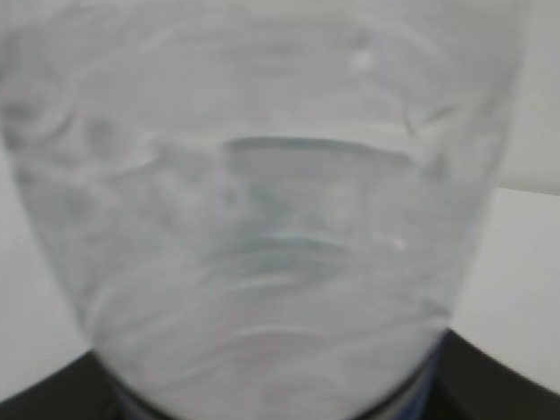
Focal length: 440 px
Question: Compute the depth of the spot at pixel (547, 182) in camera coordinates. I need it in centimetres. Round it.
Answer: ~38 cm

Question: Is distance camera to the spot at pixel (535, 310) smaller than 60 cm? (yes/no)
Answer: Yes

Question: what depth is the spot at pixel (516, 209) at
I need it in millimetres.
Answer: ~359 mm

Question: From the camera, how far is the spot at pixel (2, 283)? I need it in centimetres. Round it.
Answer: ~31 cm

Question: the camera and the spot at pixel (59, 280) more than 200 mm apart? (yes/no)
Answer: Yes

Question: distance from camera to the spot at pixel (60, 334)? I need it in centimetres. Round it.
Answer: ~27 cm

